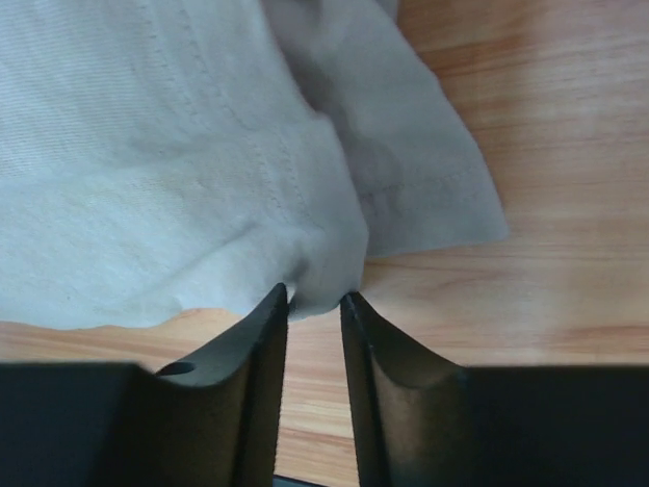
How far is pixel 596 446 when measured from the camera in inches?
1.22

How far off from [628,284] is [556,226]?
1.11 inches

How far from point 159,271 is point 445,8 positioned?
118mm

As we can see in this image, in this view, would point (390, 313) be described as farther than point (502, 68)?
Yes

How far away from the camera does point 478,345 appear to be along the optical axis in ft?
0.48

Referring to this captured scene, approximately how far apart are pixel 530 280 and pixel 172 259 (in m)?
0.12

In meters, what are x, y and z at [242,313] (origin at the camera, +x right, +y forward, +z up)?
(-0.033, 0.163, -0.028)

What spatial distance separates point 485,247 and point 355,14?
7.4 cm

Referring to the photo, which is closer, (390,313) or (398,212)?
(398,212)

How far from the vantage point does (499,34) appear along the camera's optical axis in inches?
3.43

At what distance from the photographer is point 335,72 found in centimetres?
9.0

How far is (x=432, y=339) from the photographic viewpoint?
0.494ft

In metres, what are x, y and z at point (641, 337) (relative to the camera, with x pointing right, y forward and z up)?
(0.096, 0.123, -0.029)

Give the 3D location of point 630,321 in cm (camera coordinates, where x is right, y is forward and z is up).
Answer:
(9.1, 12.0, -2.3)

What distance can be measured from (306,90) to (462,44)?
37 mm

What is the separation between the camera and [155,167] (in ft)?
0.36

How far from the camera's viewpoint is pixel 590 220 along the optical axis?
10.6 cm

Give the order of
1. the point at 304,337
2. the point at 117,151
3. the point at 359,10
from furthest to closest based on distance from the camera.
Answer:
the point at 304,337 → the point at 117,151 → the point at 359,10

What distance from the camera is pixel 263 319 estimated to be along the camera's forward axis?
10.7 cm

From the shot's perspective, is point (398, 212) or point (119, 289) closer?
point (398, 212)

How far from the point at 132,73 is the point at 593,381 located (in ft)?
0.32

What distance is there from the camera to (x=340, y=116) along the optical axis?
3.82 inches

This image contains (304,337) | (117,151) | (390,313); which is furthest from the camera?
(304,337)
